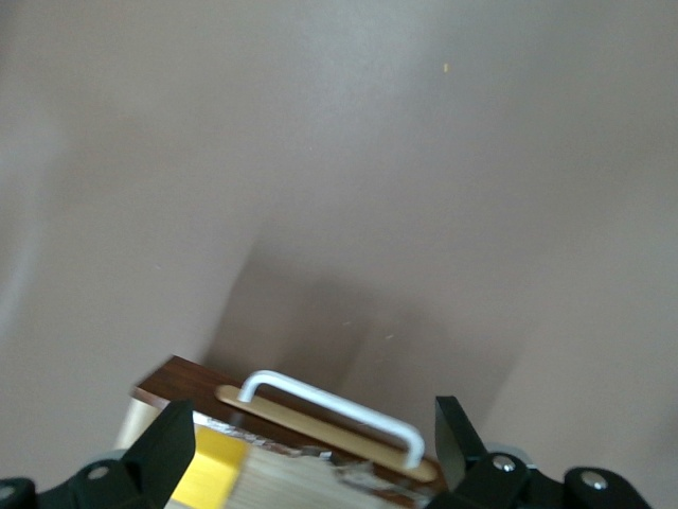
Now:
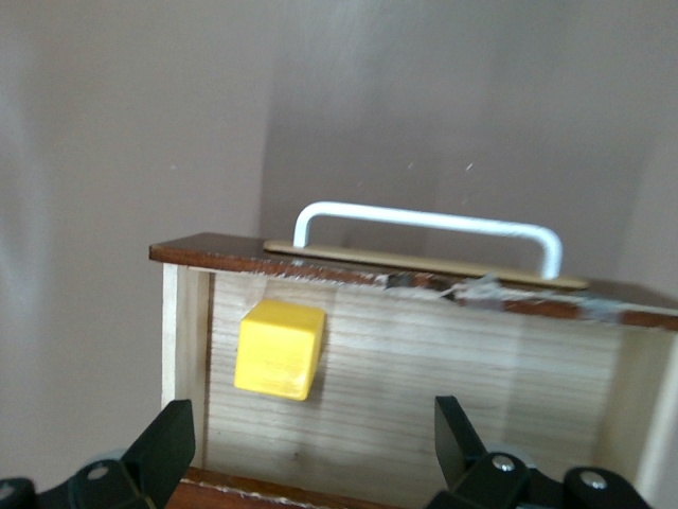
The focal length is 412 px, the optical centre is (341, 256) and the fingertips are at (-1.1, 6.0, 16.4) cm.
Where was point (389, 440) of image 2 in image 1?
out of view
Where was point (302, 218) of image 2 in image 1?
[251, 382]
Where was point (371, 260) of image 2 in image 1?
[291, 426]
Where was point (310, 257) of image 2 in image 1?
[248, 413]
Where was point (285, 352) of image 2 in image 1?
[212, 478]
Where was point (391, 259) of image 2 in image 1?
[305, 428]
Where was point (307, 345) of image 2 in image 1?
[229, 473]
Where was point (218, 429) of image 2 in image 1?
out of view
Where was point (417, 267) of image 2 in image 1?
[322, 440]
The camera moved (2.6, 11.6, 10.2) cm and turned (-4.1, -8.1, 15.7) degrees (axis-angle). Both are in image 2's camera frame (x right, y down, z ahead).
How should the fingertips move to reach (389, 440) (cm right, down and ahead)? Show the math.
Match in image 1: out of view, so can't triangulate
Depth ≈ 32.4 cm
Right of the camera = (x − centre x) × depth ÷ focal length = (389 − 341) × 32.4 ÷ 412 = 3.8 cm
Down from the camera = (y − centre y) × depth ÷ focal length = (440 − 256) × 32.4 ÷ 412 = 14.5 cm
From the fingertips = (right, down, depth) − fingertips = (3.8, 14.5, 32.4) − (-1.1, 6.0, 16.4) = (4.9, 8.5, 16.0) cm
Would the fingertips close on that exact spot? no
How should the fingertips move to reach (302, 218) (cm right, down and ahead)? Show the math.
Match in image 1: (251, 382)
Lens distortion: small
Without the rotation = (251, 382) rotated by (4.1, 8.1, -15.7) degrees = (343, 360)
Disparity in y = 360 − 218 = 142 px
Pixels from centre = 360 − 256 = 104 px
Depth = (focal length × move down − pixels from centre × move ahead) ÷ disparity = (412 × 11.6 − 104 × 10.2) ÷ 142 = (4779.2 − 1060.8) ÷ 142 = 3718.4 ÷ 142 = 26.2 cm
Right of the camera = (x − centre x) × depth ÷ focal length = (302 − 341) × 26.2 ÷ 412 = -2.5 cm
Down from the camera = (y − centre y) × depth ÷ focal length = (218 − 256) × 26.2 ÷ 412 = -2.4 cm
From the fingertips = (right, down, depth) − fingertips = (-2.5, -2.4, 26.2) − (-1.1, 6.0, 16.4) = (-1.4, -8.4, 9.8) cm
Would the fingertips close on that exact spot? no
